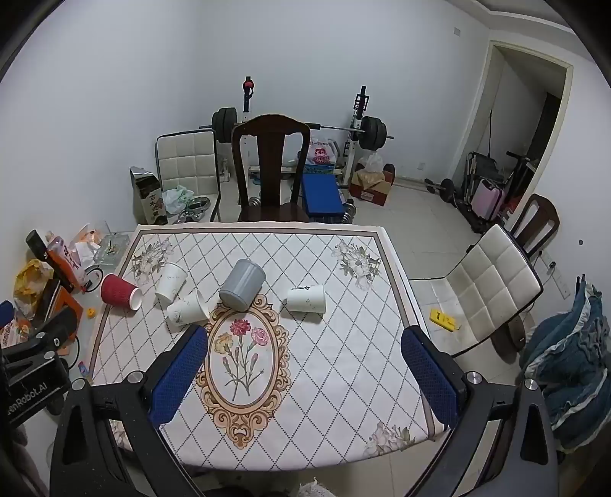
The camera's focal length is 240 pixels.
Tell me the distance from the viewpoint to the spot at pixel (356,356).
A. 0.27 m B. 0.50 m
B
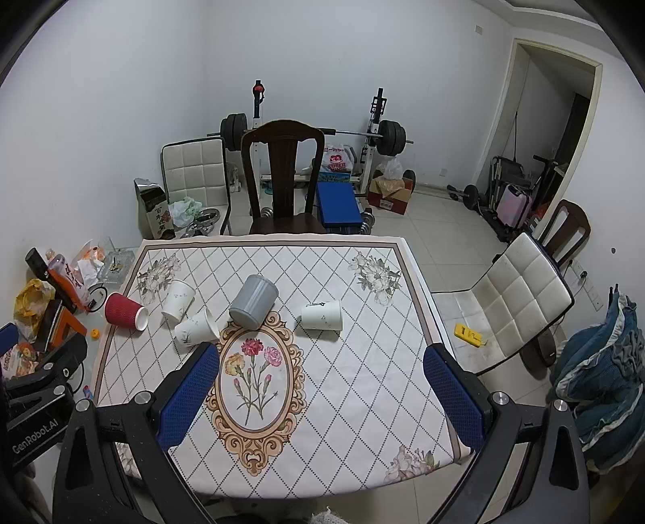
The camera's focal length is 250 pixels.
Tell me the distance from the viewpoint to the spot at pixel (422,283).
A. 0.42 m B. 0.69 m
B
